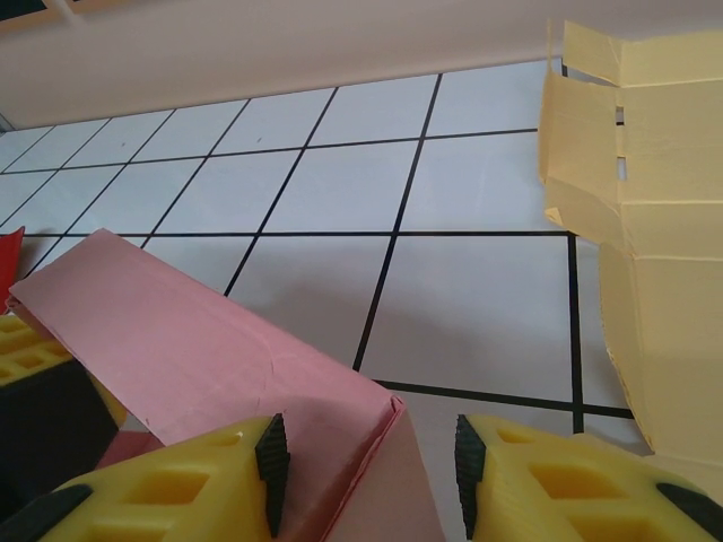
### Distance between the pink panel near column 202, row 339 and the spot at column 633, row 338 please
[centimetres]
16.9 cm

### Distance between the spot at column 293, row 134 and the spot at column 383, row 28 please
[centimetres]
13.6 cm

### Distance between the spot at column 416, row 198 and the spot at column 253, row 361 please
[centimetres]
20.3 cm

### Distance between the spot at column 48, row 255 and the spot at column 293, row 420 please
[centimetres]
36.8 cm

### Is the spot at column 48, row 255 more remote from the camera than the pink panel near column 202, row 339?
yes

### Estimate the distance between the camera and the spot at column 633, row 338. [centimetres]
18.5 cm

